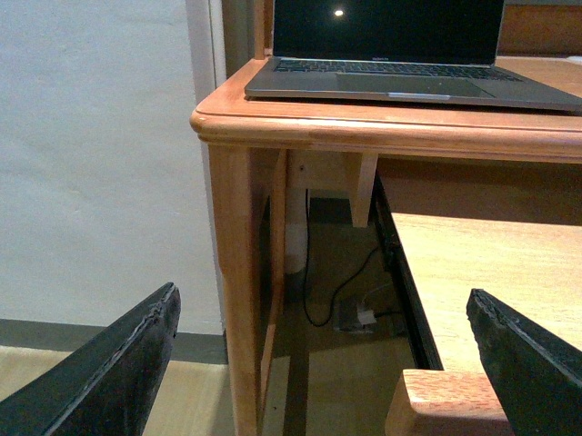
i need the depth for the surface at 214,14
62.4 centimetres.
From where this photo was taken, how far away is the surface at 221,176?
32.4 centimetres.
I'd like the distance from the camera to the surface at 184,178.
66.4 centimetres.
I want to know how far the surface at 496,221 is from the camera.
31.9 centimetres.
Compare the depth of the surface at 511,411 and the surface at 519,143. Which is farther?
The surface at 519,143.
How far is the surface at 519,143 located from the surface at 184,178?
53.5 centimetres.
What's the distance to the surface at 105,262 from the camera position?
78.4 centimetres.
